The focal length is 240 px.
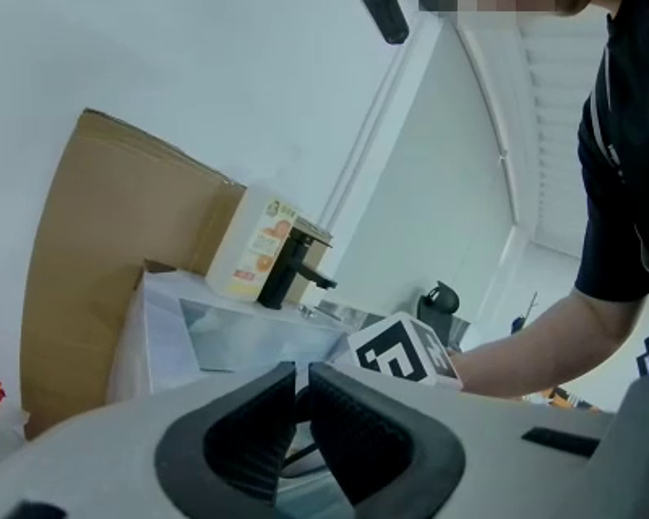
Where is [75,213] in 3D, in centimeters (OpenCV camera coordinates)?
(-42.2, -7.3, 29.1)

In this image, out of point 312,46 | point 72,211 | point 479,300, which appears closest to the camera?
point 72,211

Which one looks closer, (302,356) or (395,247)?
(302,356)

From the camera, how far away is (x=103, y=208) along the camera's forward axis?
32.0 centimetres

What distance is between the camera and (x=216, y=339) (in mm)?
388

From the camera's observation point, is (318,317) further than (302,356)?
Yes

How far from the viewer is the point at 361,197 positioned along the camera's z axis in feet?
2.287

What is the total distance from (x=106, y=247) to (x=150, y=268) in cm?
10.4

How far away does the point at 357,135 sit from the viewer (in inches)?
25.66

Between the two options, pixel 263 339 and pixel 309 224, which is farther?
pixel 309 224

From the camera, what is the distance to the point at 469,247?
212.1 cm

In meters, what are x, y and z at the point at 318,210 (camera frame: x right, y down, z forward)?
(-0.014, -0.134, 0.652)

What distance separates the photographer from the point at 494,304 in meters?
3.350

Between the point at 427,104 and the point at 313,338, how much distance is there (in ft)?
4.192

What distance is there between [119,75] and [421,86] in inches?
49.94

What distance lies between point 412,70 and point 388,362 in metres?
0.898

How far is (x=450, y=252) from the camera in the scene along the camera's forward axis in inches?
72.17

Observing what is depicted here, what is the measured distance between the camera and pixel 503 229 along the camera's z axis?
297.1 cm

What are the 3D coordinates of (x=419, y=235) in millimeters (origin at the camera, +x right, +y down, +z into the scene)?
(572, -137, 1432)

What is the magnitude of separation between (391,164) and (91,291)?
114.8 cm

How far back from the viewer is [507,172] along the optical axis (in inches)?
94.80

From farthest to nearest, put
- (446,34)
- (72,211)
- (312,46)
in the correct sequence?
(446,34) > (312,46) > (72,211)

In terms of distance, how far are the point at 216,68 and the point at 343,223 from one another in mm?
489
